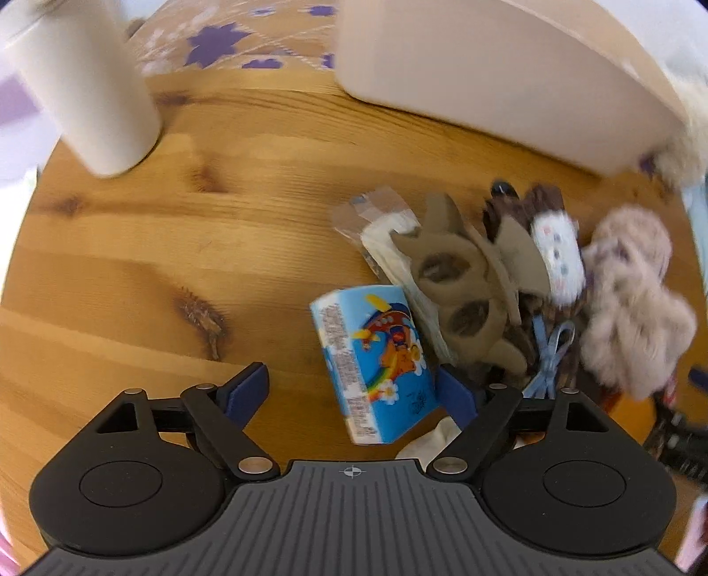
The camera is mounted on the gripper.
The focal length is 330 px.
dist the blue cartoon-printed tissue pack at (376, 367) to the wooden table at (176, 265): 12.3 cm
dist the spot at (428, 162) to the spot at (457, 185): 2.4 cm
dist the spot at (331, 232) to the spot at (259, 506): 14.9 cm
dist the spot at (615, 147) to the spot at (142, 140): 34.8 cm
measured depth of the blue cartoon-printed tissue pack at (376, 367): 12.9 cm
